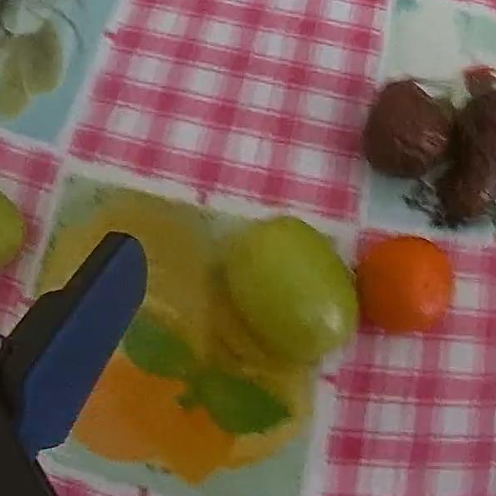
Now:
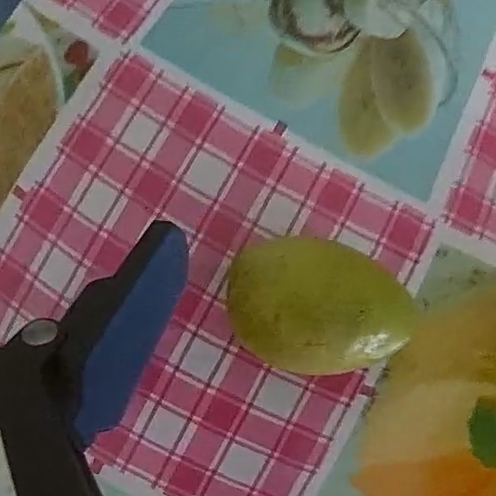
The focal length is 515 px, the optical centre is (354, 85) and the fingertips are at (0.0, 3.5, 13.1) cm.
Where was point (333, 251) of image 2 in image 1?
out of view
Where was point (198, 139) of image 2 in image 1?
out of view
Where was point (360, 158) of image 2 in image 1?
[6, 122]
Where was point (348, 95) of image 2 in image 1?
[1, 80]
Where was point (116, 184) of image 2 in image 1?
out of view
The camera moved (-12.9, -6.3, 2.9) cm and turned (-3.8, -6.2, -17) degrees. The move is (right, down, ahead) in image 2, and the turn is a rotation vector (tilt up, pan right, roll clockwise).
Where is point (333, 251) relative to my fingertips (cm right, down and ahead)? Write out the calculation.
Match in image 1: out of view, so can't triangulate
Depth ≈ 13.1 cm
Right of the camera ≈ -0.5 cm
Down from the camera ≈ 4.4 cm
Offset = (right, down, depth) − fingertips = (-0.5, 4.4, 13.1) − (0.0, 3.5, 13.1) = (-0.5, 0.9, 0.0) cm
Between the fingers? yes
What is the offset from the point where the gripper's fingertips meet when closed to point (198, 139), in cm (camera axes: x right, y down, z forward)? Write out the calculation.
Match in image 1: out of view, so can't triangulate
Depth ≈ 16.2 cm
Right of the camera ≈ -5.1 cm
Down from the camera ≈ 1.7 cm
Offset = (right, down, depth) − fingertips = (-5.1, 1.7, 16.2) − (0.0, 3.5, 13.1) = (-5.1, -1.8, 3.1) cm
Between the fingers? no
